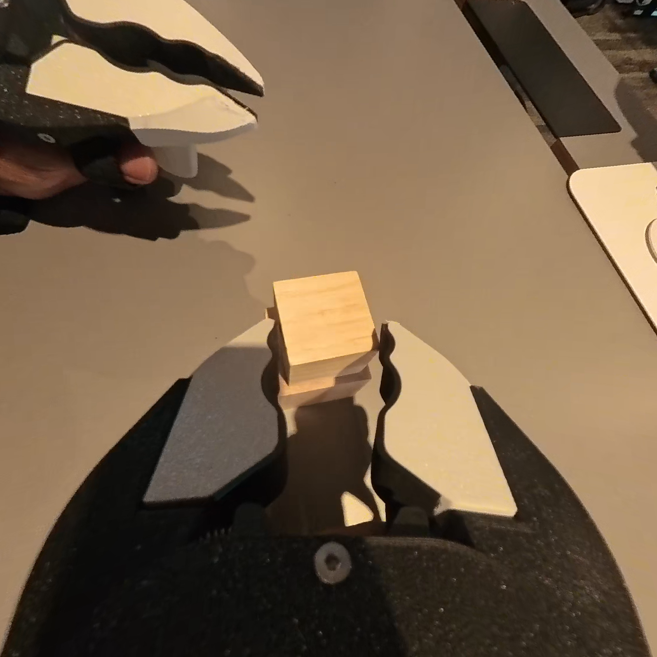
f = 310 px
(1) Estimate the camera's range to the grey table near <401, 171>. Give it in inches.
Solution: The camera is 11.8 inches from the grey table near <401, 171>.
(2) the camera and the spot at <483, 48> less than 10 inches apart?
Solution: no
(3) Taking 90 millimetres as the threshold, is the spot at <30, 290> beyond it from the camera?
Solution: yes
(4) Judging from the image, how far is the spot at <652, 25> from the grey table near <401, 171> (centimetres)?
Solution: Somewhere around 503.2 centimetres.
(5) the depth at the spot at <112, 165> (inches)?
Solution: 6.5 inches, roughly.
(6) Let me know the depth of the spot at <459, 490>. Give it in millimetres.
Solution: Roughly 61 millimetres.
